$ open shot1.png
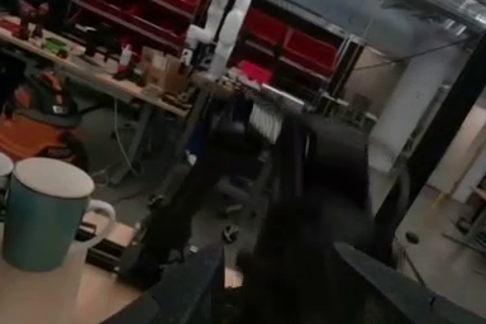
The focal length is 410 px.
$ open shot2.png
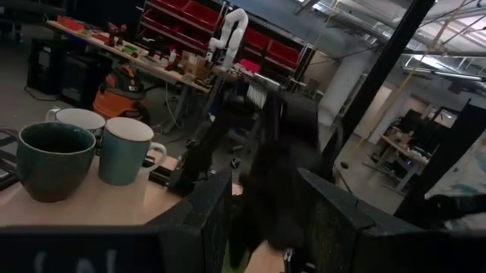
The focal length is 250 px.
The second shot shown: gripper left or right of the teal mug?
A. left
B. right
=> B
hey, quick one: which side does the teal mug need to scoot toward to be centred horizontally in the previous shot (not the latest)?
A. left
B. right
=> B
